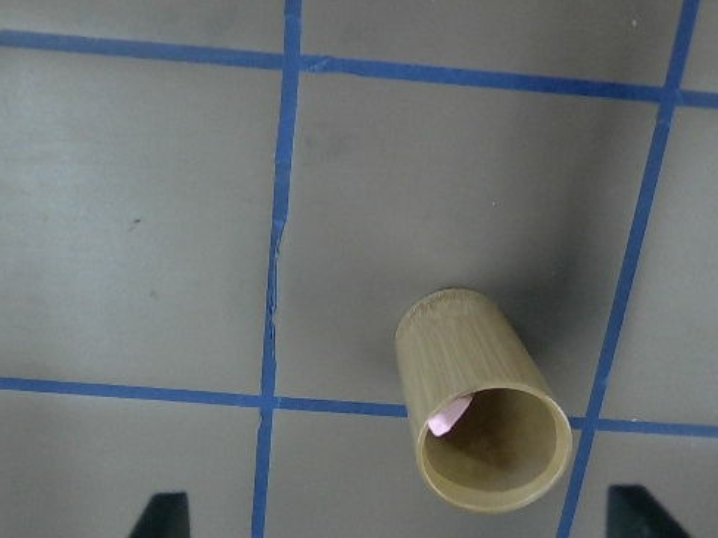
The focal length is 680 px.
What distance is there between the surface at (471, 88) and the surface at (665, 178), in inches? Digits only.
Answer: 5.5
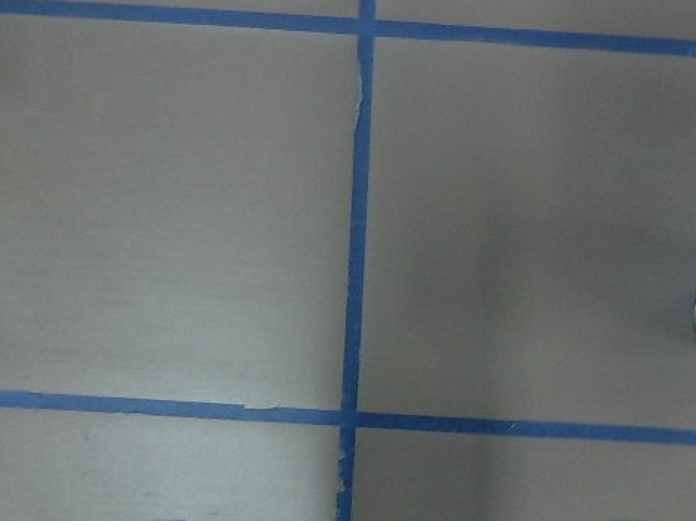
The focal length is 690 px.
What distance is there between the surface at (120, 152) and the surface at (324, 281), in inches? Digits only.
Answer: 5.8
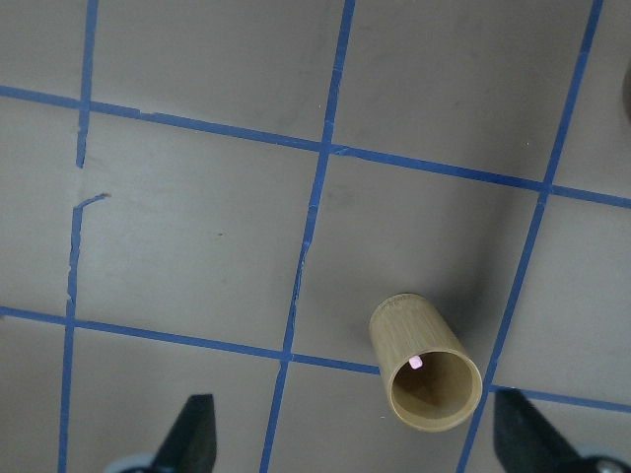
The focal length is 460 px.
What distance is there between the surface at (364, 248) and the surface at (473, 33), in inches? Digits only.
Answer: 9.4
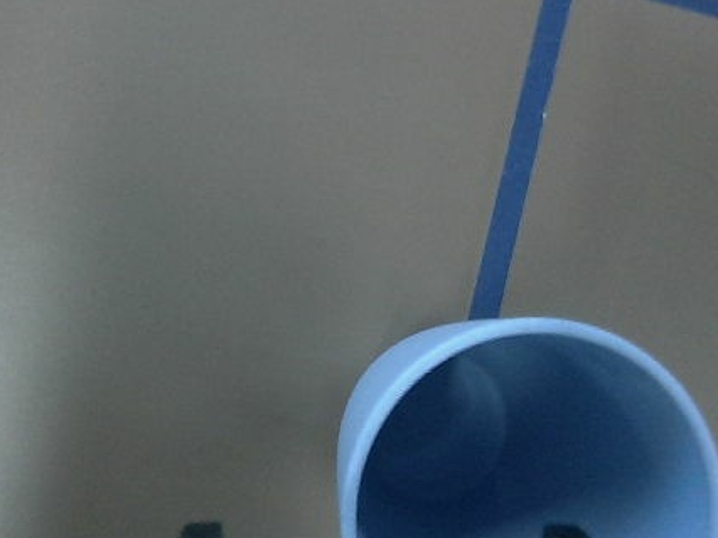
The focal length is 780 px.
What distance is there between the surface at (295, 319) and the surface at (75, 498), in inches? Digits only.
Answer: 3.6
